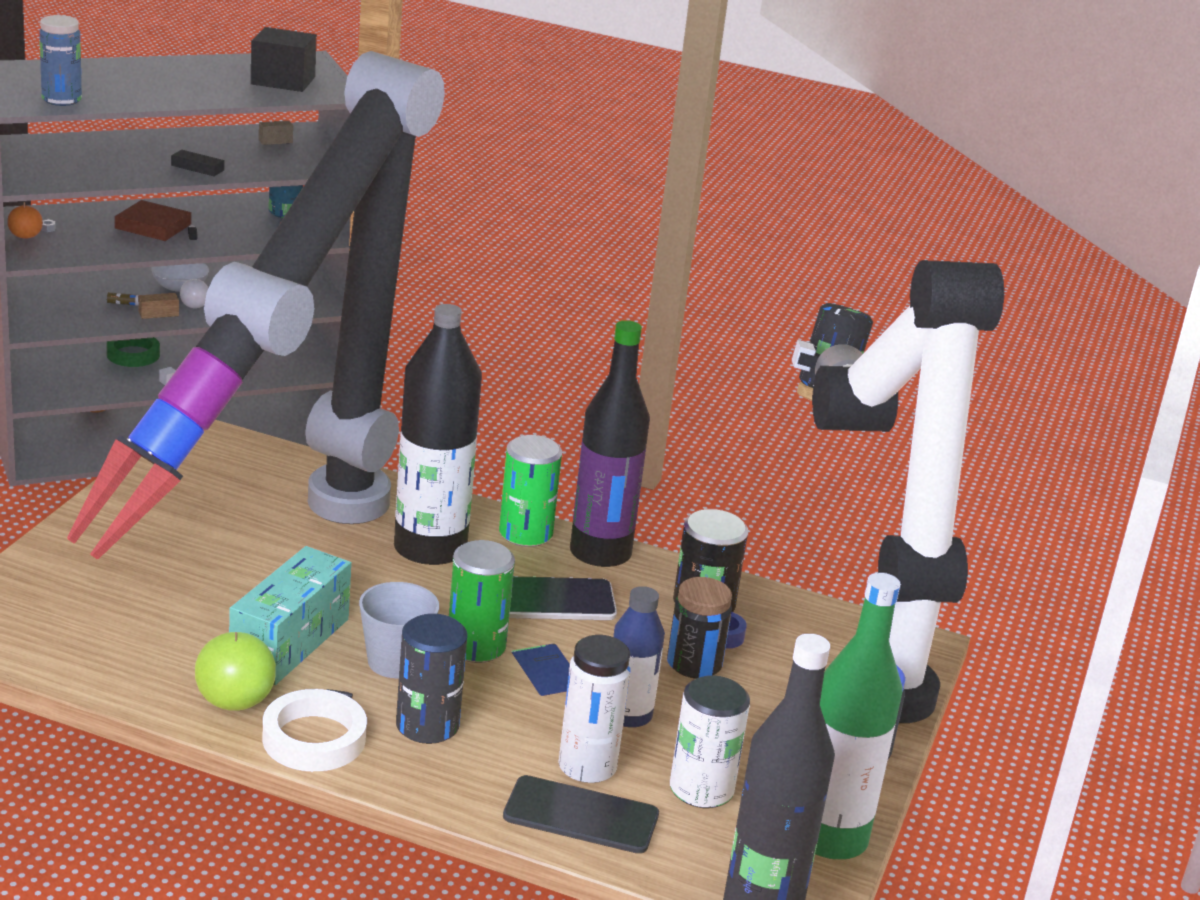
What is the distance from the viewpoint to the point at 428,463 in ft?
7.38

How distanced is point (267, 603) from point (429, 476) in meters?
0.27

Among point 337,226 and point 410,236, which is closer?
point 337,226

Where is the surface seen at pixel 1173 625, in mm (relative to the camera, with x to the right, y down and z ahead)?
(1099, 336, 3779)

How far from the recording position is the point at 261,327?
1.99 meters

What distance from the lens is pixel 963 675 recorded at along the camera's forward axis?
11.673 feet

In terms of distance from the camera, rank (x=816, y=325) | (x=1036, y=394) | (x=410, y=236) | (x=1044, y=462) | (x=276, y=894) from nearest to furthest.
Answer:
1. (x=816, y=325)
2. (x=276, y=894)
3. (x=1044, y=462)
4. (x=1036, y=394)
5. (x=410, y=236)

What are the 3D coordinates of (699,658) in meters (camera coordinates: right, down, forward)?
(0.109, 0.227, 2.151)

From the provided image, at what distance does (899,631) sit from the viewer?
6.905ft

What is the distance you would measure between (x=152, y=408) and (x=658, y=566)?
668 millimetres

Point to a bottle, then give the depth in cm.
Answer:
(612, 459), 227.9 cm

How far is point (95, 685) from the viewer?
204.8cm

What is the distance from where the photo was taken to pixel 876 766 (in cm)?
188.4

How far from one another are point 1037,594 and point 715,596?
184.1cm

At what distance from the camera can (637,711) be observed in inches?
81.61

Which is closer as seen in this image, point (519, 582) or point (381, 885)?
point (519, 582)

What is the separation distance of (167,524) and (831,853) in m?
0.90

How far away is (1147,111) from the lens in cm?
519.1
